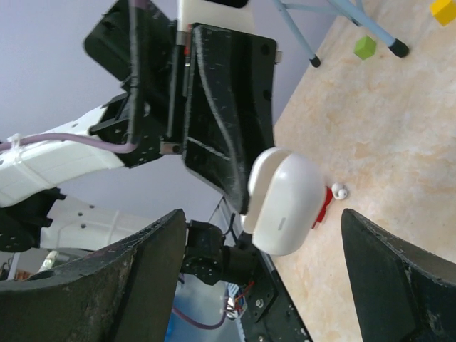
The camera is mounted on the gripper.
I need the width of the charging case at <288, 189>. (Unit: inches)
1.6 in
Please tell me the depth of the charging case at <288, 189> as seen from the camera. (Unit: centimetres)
15.5 cm
